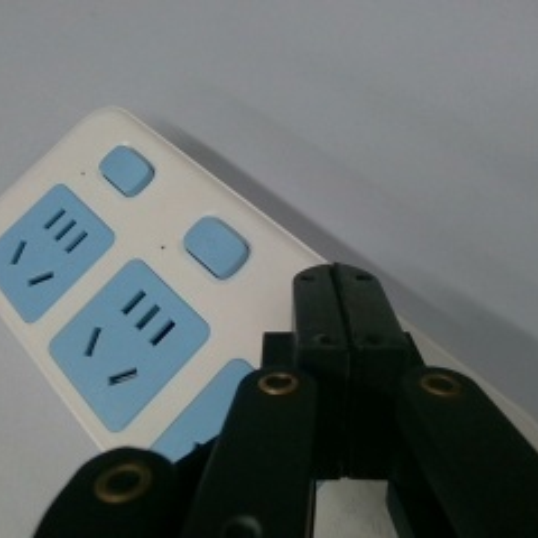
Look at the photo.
If you swept your gaze across the photo from one side edge to the other, which edge, left or right, should you start from to reach the power strip as early as possible?
[a] right
[b] left
b
If each object's y is its pixel distance from the top edge of the image, which is nearer zero, the small blue button near column 126, row 167 or the power strip?
[a] the small blue button
[b] the power strip
a
To blur out the power strip for privacy, which half of the image can stay sharp, left or right?
[a] left
[b] right
b
